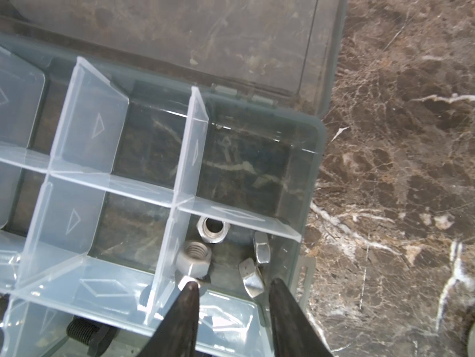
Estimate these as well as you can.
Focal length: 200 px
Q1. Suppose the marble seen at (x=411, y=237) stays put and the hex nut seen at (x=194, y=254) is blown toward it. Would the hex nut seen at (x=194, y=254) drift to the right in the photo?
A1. yes

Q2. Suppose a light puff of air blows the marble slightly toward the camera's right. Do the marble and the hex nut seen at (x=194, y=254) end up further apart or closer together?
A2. further apart

